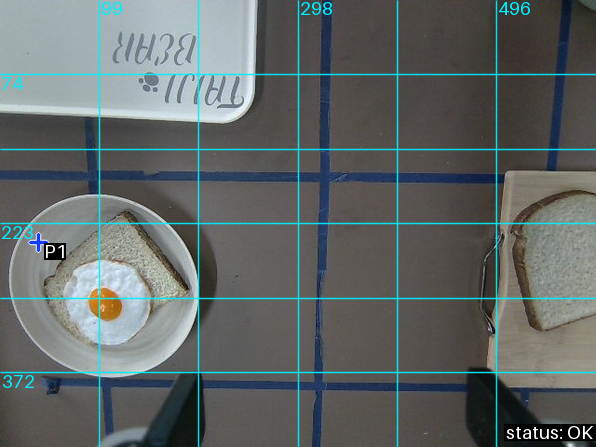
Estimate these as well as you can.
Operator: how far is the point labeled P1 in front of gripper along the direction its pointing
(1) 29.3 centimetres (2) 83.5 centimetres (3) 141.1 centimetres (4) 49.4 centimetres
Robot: 1
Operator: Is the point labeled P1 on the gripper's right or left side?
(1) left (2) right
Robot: 1
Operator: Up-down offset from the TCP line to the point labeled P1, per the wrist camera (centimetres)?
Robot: 0.5 centimetres up
